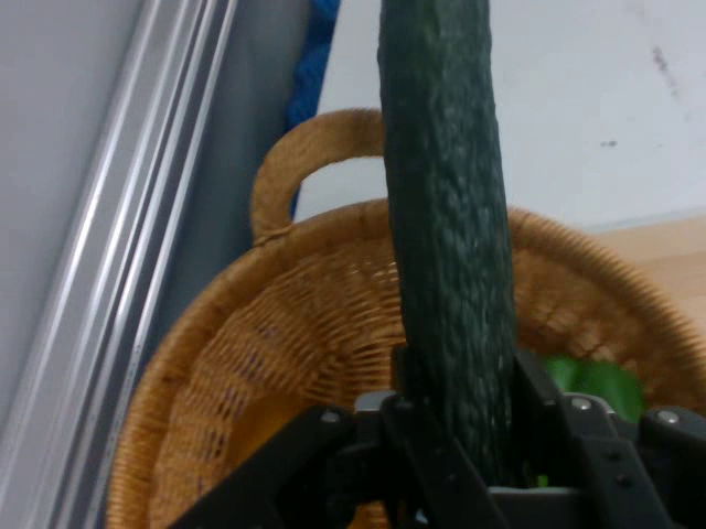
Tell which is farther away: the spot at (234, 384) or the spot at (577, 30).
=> the spot at (577, 30)
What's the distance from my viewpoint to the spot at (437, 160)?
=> about 0.154 metres
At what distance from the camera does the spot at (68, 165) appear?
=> about 0.530 metres
